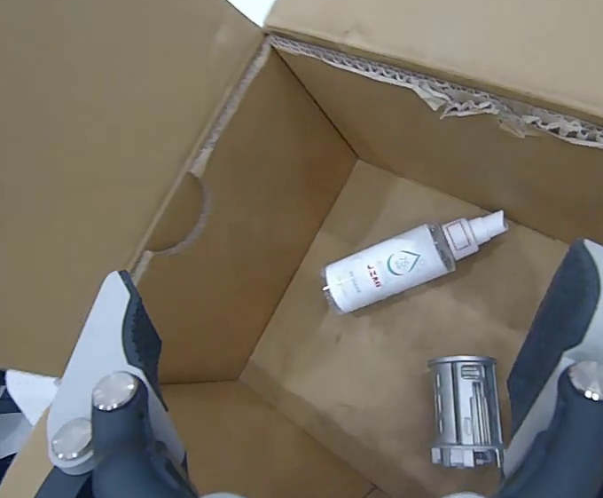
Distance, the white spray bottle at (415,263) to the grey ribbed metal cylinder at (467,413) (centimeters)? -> Just about 10 cm.
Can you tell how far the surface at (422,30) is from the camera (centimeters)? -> Estimated at 19 cm.
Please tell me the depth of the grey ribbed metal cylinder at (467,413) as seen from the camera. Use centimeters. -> It's about 25 cm away.
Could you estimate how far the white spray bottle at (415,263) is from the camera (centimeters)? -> Close to 29 cm.
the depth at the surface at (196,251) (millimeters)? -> Approximately 275 mm.
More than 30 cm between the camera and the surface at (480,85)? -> no
